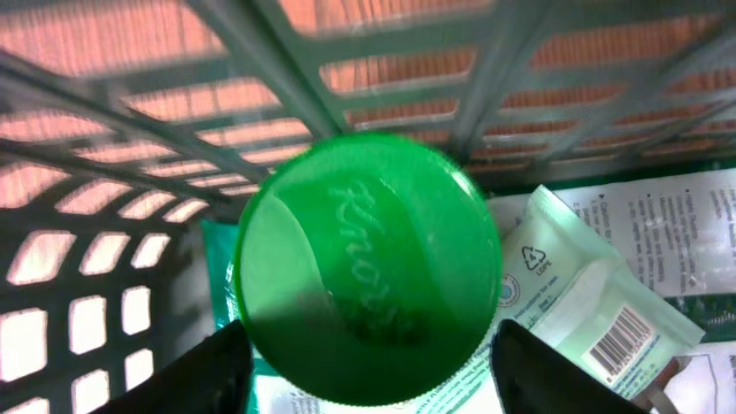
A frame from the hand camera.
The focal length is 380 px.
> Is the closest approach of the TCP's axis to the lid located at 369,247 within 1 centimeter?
No
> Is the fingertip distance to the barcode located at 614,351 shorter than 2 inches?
No
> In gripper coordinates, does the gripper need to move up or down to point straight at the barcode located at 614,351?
Down
